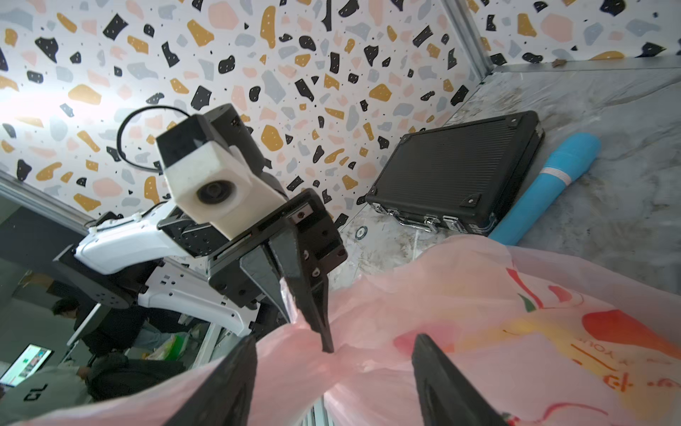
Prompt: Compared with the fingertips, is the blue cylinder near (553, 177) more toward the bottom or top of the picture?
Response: top

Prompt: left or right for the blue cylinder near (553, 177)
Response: right

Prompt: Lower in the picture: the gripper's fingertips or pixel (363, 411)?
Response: pixel (363, 411)

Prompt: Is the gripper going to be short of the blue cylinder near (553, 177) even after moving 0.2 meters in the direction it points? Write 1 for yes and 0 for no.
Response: 1

